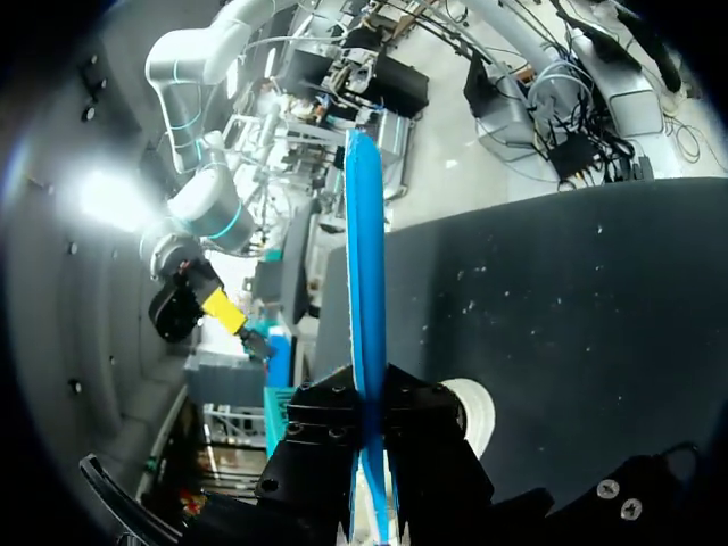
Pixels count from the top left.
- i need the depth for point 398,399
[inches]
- Roughly 3.2in.
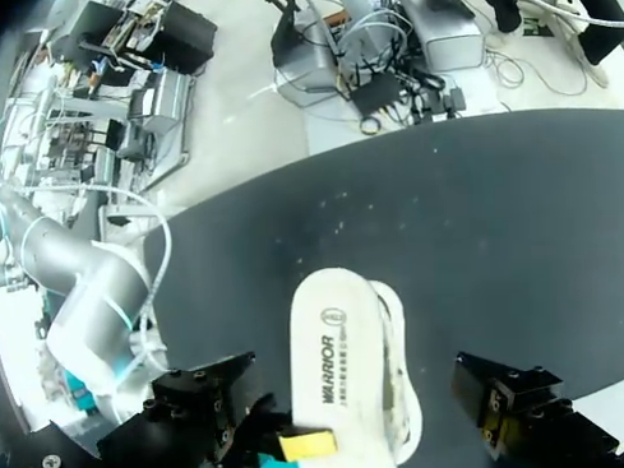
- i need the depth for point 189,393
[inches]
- Roughly 2.5in.
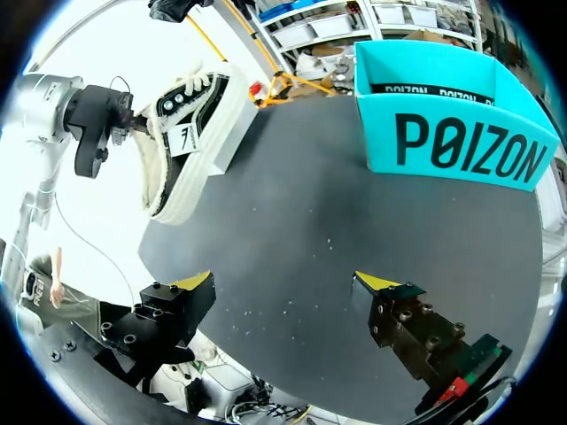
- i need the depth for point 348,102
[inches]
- Roughly 16.5in.
